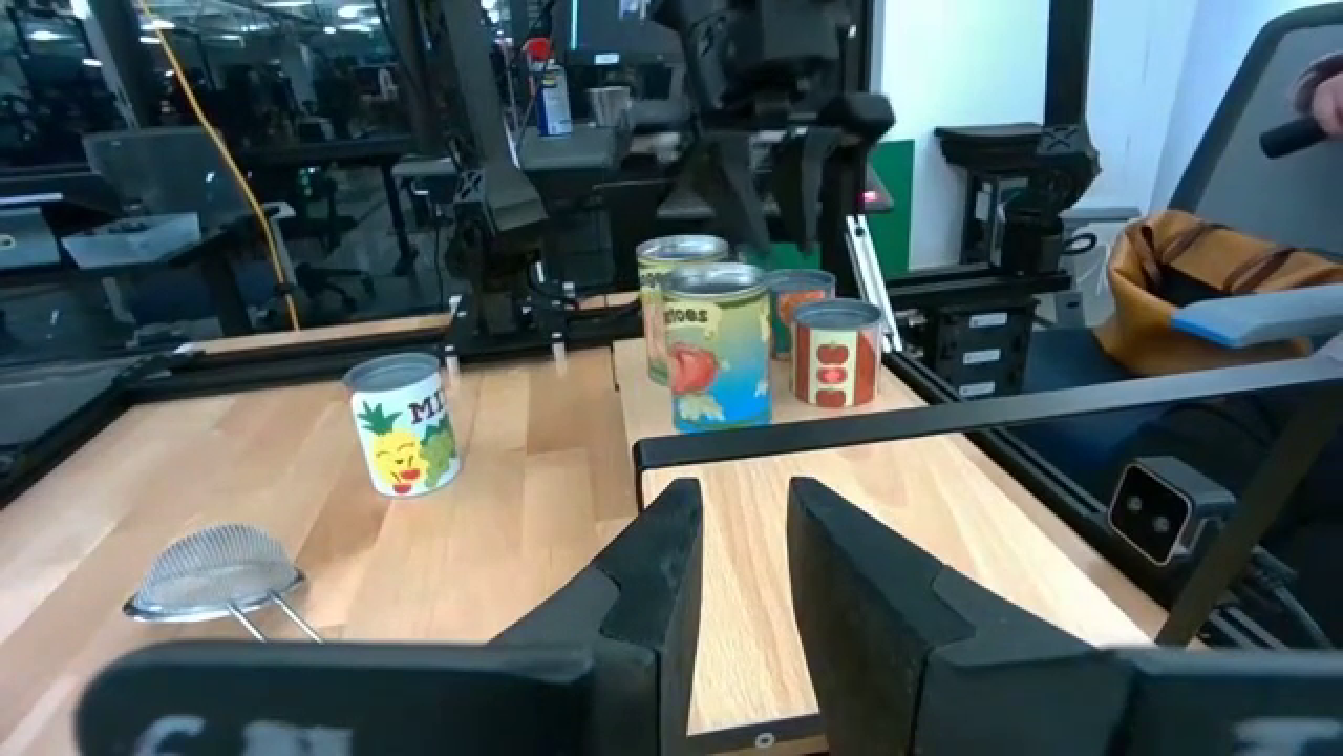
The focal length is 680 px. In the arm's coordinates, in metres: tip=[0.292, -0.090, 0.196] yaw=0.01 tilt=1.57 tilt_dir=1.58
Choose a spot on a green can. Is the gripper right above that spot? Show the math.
Green can: pixel (687, 244)
Where the gripper would land: below the image
Offset right in the image ≈ -0.006 m
Offset up in the image ≈ 0.419 m
Image right, in the arm's axes = (cos(yaw), sin(yaw)) = (cos(0.01), sin(0.01)) = (1.000, 0.010)
Image up, in the arm's axes = (-sin(yaw), cos(yaw)) = (-0.010, 1.000)
Move = offset right · image right + offset up · image up = -0.006 · (1.000, 0.010) + 0.419 · (-0.010, 1.000) = (-0.010, 0.419) m
New position = tip + move = (0.292, -0.090) + (-0.010, 0.419) = (0.282, 0.329) m
Length of the move = √((-0.010)² + 0.419²) = 0.419 m
Lined up (within 0.02 m)? 0.419 ≥ 0.02, so no
